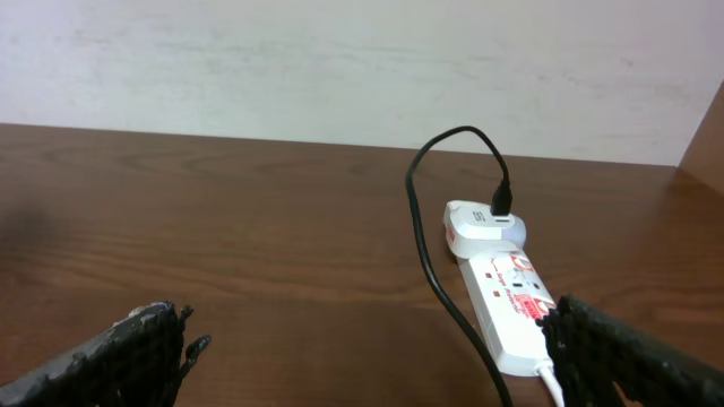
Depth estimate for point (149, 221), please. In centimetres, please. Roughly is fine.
41 centimetres.
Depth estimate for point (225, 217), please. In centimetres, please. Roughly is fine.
42 centimetres.
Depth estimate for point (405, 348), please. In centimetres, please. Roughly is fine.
29 centimetres.
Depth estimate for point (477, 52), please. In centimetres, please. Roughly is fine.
55 centimetres.
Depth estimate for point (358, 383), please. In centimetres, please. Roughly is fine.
26 centimetres.
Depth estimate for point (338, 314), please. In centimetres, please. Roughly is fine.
31 centimetres.
